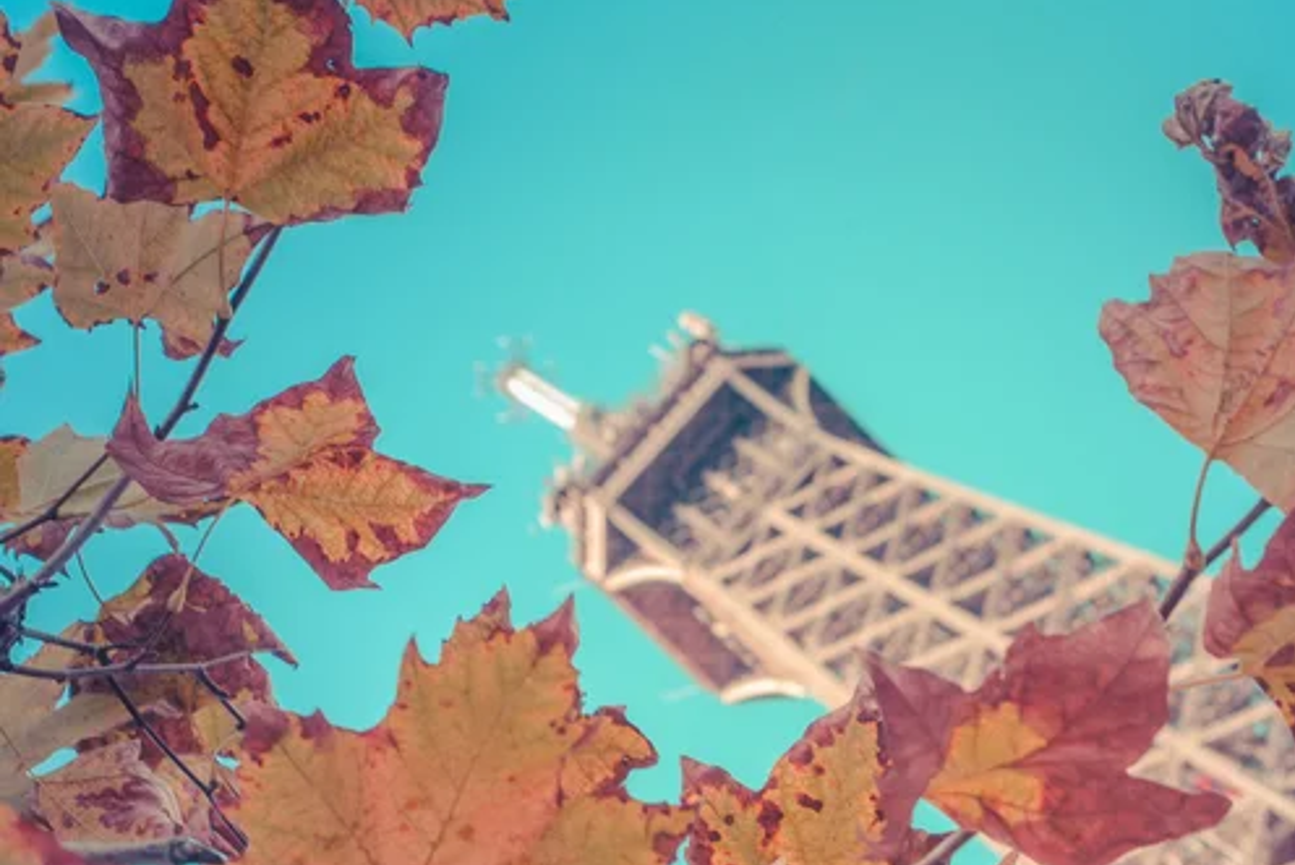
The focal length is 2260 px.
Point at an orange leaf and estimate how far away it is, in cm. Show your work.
Location: (463, 814)
Edges: (244, 793), (677, 834)
Apparent size = sqrt((677 - 244)^2 + (834 - 793)^2) = 435 px
Physical size: about 11.5 cm
Distance from the camera = focal length * physical size / apparent size = 2260 * 11.5 / 435 = 59.7 cm
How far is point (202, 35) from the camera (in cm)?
67.7
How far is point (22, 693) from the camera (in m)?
0.747
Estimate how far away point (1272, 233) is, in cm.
73.8
